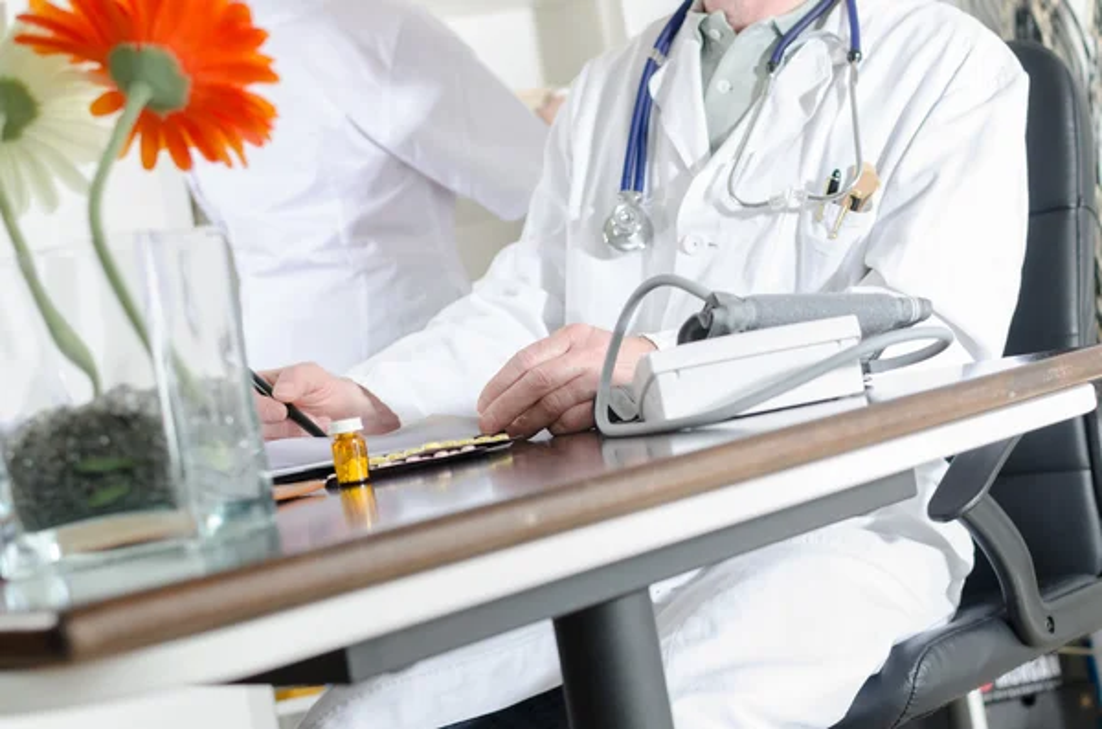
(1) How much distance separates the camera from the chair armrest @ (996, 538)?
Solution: 2.17 m.
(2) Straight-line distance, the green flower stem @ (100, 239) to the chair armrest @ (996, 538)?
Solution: 1.06 m.
